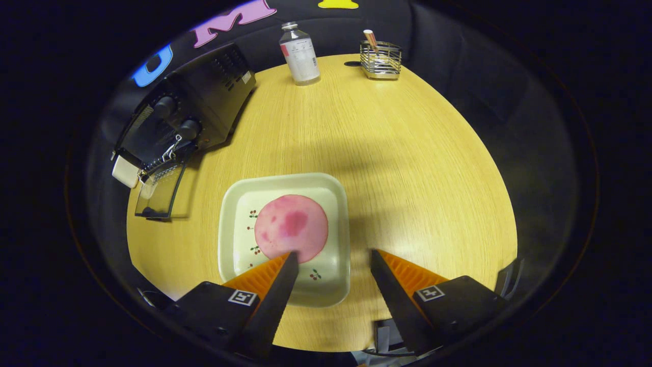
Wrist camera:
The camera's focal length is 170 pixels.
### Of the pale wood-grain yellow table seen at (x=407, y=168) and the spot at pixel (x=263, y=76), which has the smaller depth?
The nearer one is the pale wood-grain yellow table seen at (x=407, y=168).

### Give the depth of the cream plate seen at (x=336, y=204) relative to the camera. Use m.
I'd estimate 0.179 meters.

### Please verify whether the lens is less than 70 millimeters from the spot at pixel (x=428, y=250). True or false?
false

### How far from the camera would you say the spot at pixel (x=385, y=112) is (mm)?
Looks like 218 millimeters.

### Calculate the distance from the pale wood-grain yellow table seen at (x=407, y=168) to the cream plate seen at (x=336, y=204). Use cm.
~9.7 centimeters

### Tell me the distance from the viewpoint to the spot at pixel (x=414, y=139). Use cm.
Close to 19.3 centimeters.

